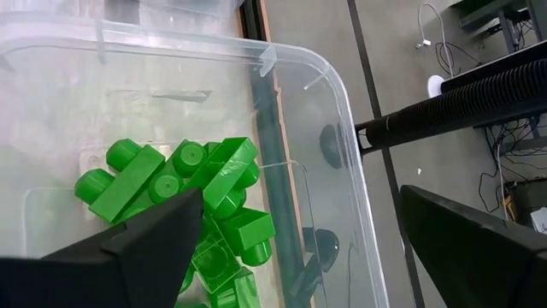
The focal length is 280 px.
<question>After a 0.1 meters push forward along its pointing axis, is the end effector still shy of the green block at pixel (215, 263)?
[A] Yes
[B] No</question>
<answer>[B] No</answer>
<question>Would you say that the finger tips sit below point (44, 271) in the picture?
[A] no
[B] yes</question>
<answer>[A] no</answer>
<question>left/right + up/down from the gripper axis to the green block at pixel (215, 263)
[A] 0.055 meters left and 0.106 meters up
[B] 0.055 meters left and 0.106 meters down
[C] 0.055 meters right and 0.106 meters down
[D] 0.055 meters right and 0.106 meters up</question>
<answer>[B] 0.055 meters left and 0.106 meters down</answer>
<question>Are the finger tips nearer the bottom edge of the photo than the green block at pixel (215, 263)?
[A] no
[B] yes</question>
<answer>[A] no</answer>
